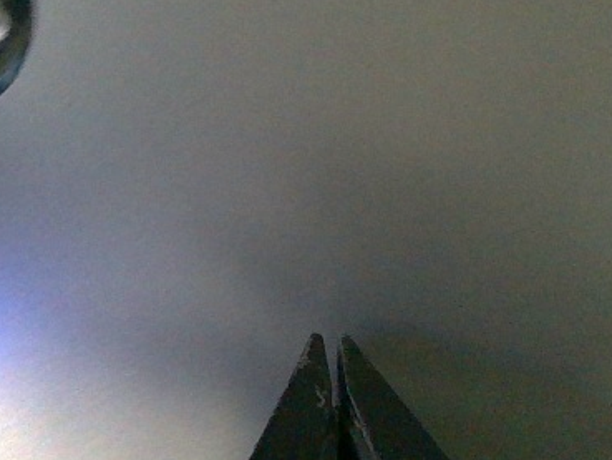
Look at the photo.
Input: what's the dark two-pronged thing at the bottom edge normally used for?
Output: It looks like the gripper's own fingers, which are used to grasp and hold objects.
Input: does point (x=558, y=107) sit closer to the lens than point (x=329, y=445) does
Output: no
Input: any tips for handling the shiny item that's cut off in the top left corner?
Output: Bring it fully into view first, since too little of it shows to choose a safe grip.
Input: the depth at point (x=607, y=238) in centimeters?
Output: Along the camera's viewing axis, point (x=607, y=238) is 10.2 cm out.
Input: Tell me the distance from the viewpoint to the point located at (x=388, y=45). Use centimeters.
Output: The point located at (x=388, y=45) appears at a camera distance of 10.9 cm.
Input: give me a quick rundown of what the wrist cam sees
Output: Mostly a plain, blurry grey surface with soft shadows and a brighter bluish-white patch toward the lower left. Two dark pointed tips come up from the bottom edge, and part of a dark, shiny rounded item is cut off in the top left corner.
